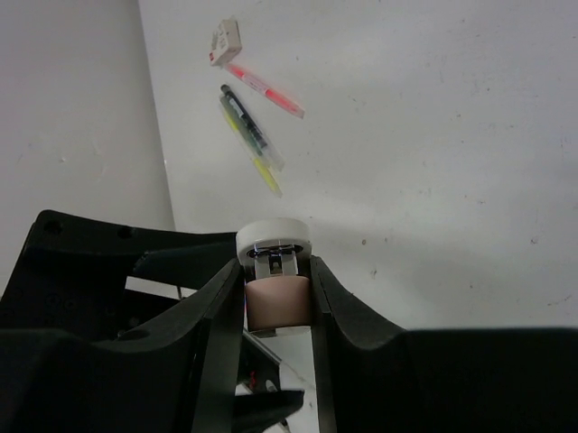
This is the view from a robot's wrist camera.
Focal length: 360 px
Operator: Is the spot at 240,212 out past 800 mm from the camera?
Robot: nope
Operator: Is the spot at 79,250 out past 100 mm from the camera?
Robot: yep
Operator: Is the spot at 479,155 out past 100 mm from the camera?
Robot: yep
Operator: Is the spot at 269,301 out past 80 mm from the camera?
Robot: yep
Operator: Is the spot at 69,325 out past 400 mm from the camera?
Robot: nope
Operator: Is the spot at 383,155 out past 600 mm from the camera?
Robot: nope
